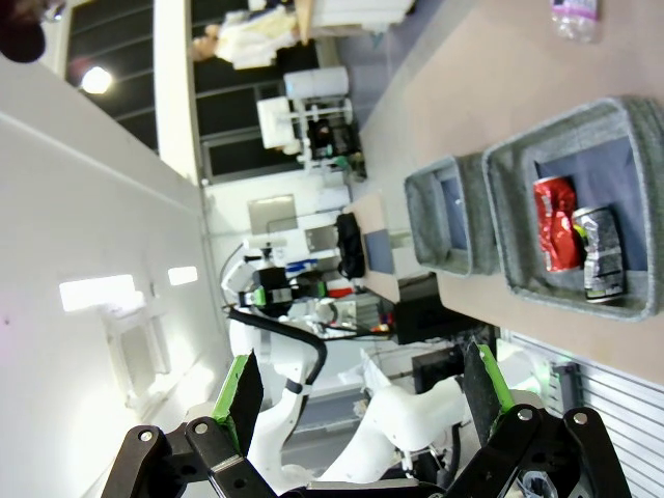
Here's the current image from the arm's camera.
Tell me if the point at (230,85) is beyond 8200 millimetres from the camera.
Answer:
no
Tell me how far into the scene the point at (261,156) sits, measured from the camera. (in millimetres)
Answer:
about 5658 millimetres
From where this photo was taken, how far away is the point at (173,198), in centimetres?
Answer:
about 440.6 centimetres
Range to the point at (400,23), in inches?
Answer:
about 103.0 inches
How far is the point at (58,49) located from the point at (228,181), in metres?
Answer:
about 4.051 metres
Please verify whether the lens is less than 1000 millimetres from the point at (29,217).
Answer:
no
